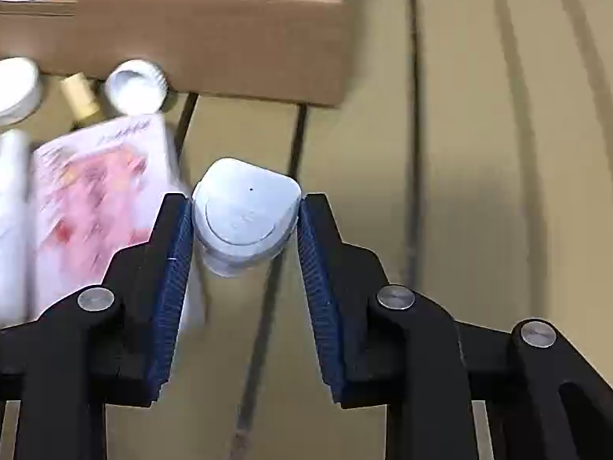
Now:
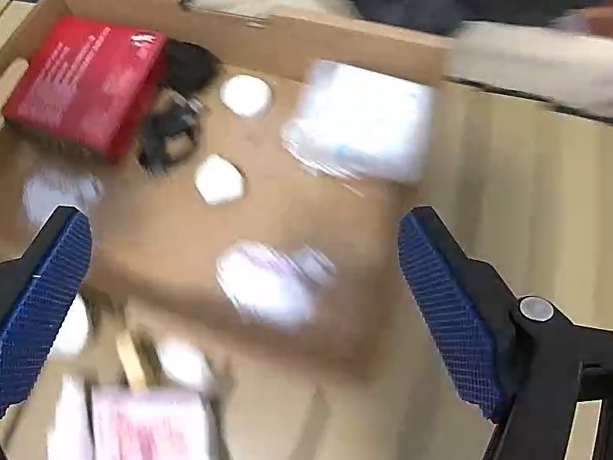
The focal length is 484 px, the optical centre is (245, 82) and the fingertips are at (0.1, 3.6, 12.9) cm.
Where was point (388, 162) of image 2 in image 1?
out of view
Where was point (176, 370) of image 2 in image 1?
[132, 104]
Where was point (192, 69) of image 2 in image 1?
out of view
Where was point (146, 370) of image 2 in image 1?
[98, 106]
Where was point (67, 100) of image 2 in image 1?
out of view
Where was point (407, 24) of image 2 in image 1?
out of view
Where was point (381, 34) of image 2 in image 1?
out of view
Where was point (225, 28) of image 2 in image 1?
out of view
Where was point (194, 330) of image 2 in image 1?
[148, 11]
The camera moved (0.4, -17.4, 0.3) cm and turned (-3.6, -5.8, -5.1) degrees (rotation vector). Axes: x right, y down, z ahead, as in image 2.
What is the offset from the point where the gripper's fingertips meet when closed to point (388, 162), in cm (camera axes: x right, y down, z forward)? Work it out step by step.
Match in image 1: out of view, so can't triangulate
Estimated depth ≈ 27.5 cm
Right of the camera ≈ 8.5 cm
Down from the camera ≈ 4.7 cm
From the fingertips = (right, down, depth) − fingertips = (8.5, 4.7, 27.5) − (0.1, 3.6, 12.9) = (8.4, 1.1, 14.6) cm
Would the fingertips close on that exact spot? no
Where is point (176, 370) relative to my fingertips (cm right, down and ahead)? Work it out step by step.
Match in image 1: (132, 104)
Lens distortion: too large to triangulate
Estimated depth ≈ 23.5 cm
Right of the camera ≈ -3.8 cm
Down from the camera ≈ 16.1 cm
From the fingertips = (right, down, depth) − fingertips = (-3.8, 16.1, 23.5) − (0.1, 3.6, 12.9) = (-3.9, 12.5, 10.6) cm
Would the fingertips close on that exact spot? no
